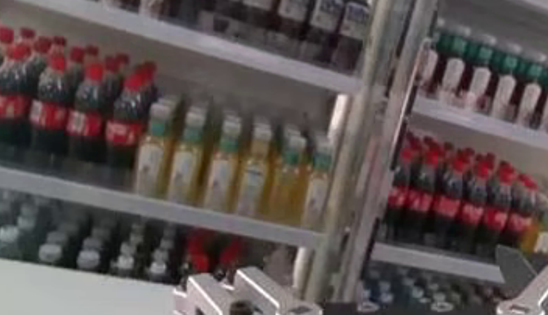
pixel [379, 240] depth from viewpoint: 1169 mm
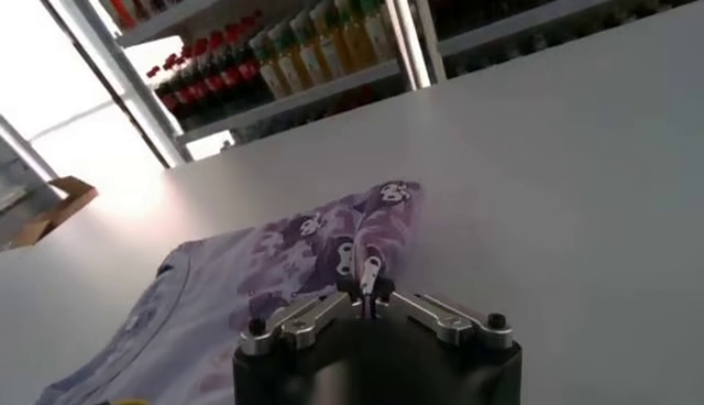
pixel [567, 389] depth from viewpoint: 166 mm
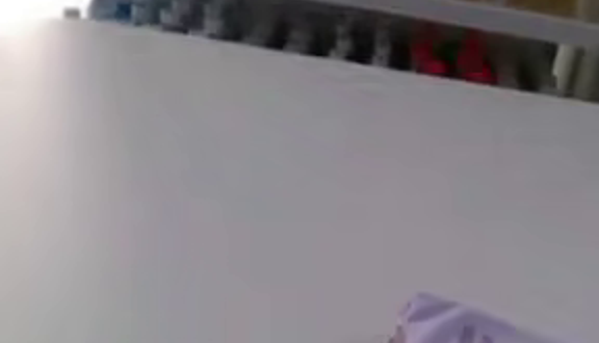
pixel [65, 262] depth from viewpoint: 319 mm
